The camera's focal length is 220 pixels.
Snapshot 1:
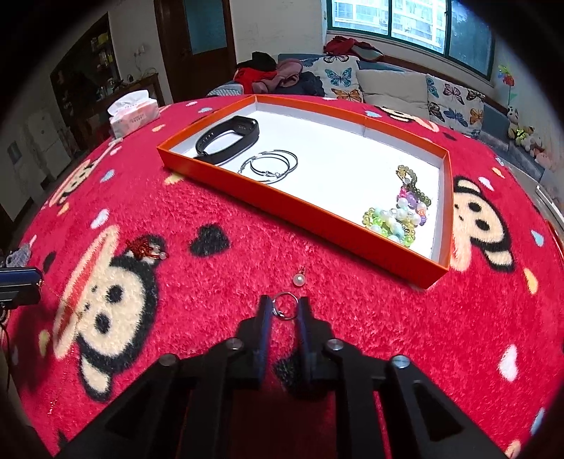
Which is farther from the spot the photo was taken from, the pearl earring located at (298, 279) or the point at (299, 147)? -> the point at (299, 147)
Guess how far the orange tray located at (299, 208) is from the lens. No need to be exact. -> roughly 6 inches
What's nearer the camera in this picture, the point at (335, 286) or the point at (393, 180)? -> the point at (335, 286)
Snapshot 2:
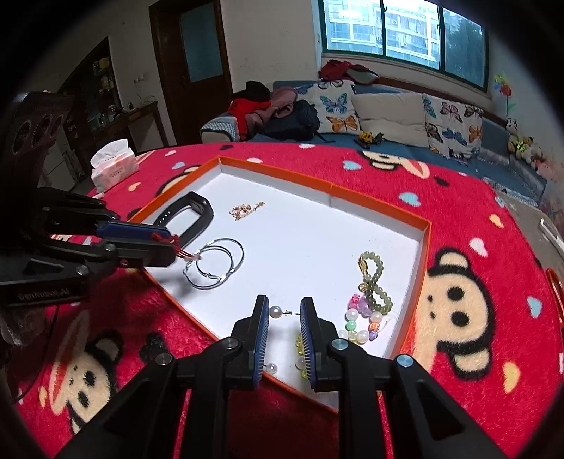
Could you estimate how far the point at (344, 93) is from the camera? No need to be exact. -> roughly 50 inches
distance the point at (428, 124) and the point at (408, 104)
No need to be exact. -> roughly 8 inches
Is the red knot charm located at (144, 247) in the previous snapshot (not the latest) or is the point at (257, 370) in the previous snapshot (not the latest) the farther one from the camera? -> the red knot charm located at (144, 247) in the previous snapshot (not the latest)
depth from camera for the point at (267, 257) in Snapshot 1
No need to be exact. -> roughly 6 inches
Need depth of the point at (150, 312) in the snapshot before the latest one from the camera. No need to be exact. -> roughly 5 inches
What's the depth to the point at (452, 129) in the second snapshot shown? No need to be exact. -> roughly 43 inches
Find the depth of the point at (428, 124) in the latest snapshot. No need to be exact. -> roughly 46 inches
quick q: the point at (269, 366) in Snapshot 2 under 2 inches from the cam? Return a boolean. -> false
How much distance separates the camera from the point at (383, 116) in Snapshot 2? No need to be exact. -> roughly 50 inches
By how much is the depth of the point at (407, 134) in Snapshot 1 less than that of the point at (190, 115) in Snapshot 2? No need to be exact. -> 72 inches
